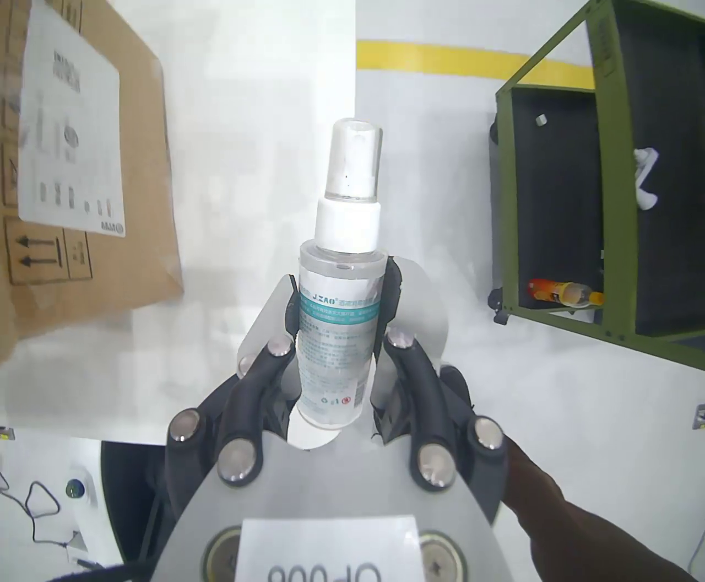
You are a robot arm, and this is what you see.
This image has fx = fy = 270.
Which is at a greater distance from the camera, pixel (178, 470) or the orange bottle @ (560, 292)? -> the orange bottle @ (560, 292)
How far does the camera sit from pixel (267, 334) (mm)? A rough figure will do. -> roughly 96 mm
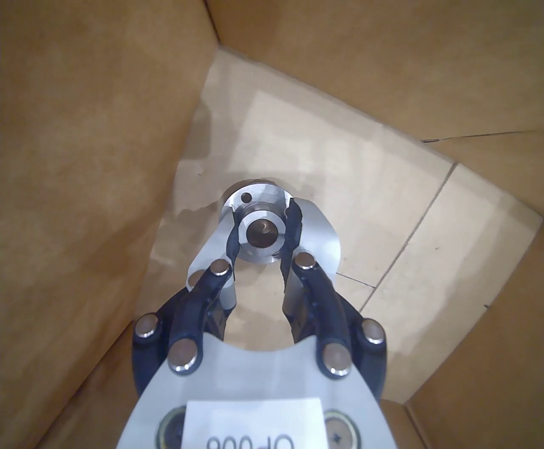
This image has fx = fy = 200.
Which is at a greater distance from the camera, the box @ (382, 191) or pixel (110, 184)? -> the box @ (382, 191)
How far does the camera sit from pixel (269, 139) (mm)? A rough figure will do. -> roughly 135 mm
